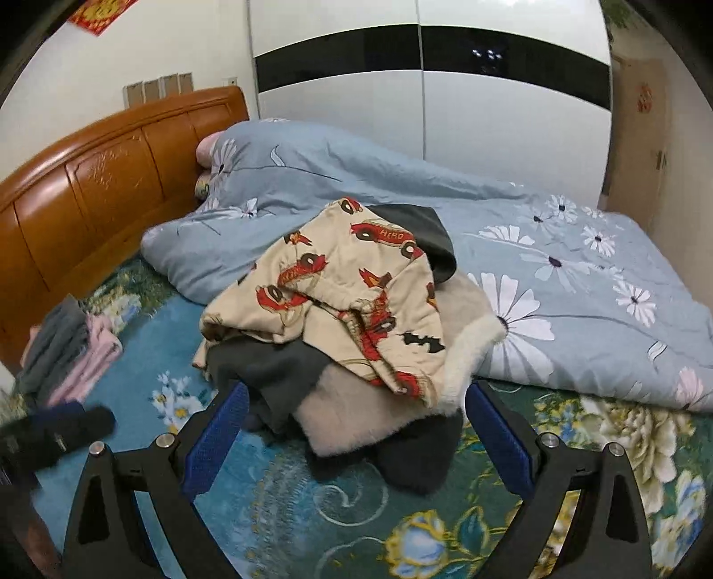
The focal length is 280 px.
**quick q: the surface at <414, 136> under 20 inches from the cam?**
No.

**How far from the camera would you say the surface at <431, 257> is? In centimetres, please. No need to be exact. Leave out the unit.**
33

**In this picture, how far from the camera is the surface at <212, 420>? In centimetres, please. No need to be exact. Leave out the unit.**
8

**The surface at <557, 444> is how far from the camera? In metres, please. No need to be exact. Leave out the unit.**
0.06

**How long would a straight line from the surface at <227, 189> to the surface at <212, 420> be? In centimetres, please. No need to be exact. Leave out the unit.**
86

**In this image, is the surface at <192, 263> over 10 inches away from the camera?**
Yes.

